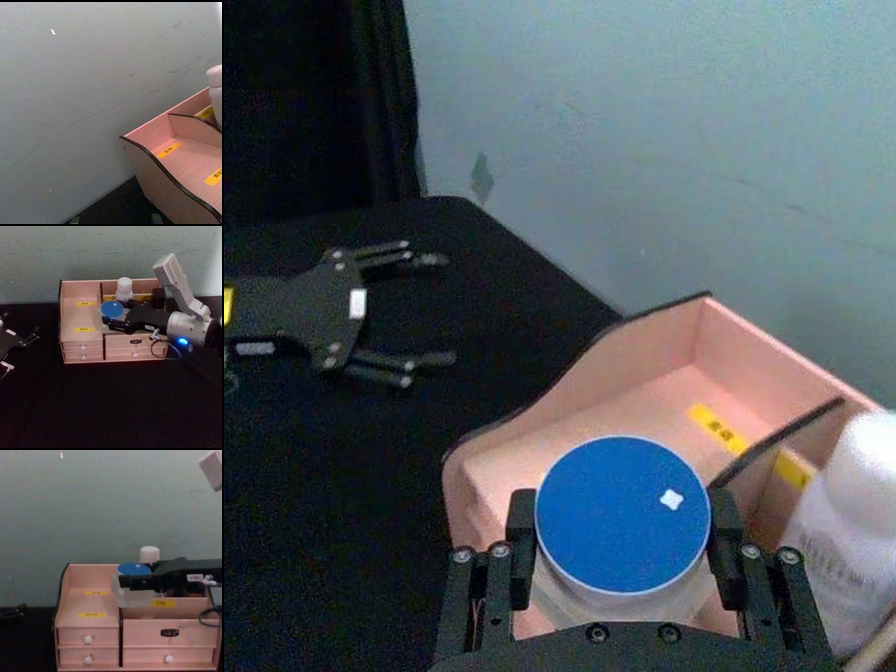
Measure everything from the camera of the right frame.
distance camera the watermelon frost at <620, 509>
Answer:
0.147 metres.
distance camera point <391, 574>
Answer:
0.339 metres.
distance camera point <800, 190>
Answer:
0.370 metres.
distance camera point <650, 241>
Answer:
0.522 metres.
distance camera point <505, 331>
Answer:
0.557 metres.
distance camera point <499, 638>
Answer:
0.113 metres.
